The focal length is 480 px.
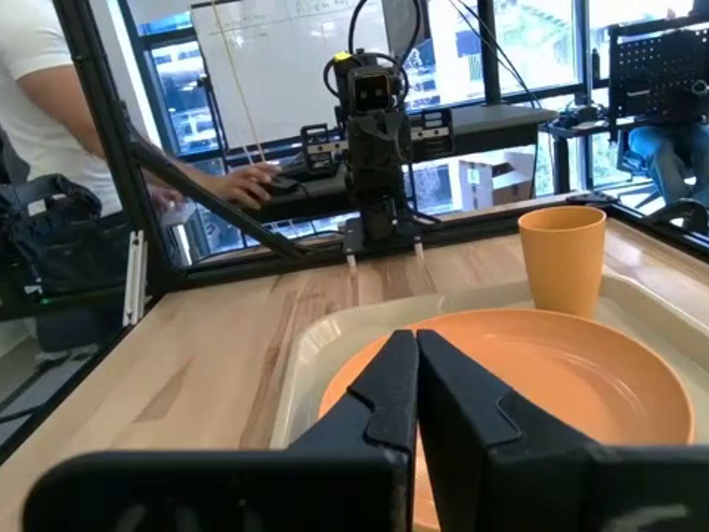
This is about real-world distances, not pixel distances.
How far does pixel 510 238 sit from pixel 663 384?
0.44 m

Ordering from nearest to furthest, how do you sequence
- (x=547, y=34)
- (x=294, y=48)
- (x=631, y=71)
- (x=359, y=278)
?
(x=359, y=278)
(x=631, y=71)
(x=294, y=48)
(x=547, y=34)

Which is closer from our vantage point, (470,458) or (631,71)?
(470,458)

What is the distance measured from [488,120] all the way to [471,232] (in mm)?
398

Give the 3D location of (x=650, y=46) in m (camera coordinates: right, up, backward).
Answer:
(1.398, 1.035, -2.189)

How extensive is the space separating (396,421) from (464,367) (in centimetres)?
2.4

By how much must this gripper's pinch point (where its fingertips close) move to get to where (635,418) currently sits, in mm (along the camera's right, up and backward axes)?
(175, -84, -204)

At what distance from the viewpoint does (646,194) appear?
3279 mm

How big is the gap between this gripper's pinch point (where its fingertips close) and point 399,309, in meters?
0.43

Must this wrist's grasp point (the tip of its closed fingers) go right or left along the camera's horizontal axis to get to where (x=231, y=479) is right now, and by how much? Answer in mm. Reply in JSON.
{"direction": "left", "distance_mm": 24}

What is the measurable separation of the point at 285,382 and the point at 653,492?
411 millimetres

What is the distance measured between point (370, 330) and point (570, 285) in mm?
210

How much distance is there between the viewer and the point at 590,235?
0.42 m

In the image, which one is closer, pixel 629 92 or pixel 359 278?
pixel 359 278

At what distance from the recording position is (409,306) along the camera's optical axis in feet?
1.76

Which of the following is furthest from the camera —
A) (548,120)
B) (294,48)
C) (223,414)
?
(294,48)

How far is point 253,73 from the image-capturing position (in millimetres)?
3171

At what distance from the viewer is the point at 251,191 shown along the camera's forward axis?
102.9 centimetres

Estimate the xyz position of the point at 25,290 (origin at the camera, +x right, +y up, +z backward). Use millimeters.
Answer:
(-547, -41, -813)

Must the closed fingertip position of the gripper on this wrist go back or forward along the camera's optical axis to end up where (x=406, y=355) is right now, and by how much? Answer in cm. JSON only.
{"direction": "back", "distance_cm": 2.0}

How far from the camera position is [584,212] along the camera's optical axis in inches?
17.82

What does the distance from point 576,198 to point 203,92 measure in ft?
10.61

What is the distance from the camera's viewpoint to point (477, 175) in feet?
10.73

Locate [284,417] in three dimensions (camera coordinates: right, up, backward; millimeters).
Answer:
(-55, -121, -382)

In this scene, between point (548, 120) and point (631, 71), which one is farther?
point (631, 71)

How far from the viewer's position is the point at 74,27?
2.136 ft

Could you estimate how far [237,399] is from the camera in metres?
0.45
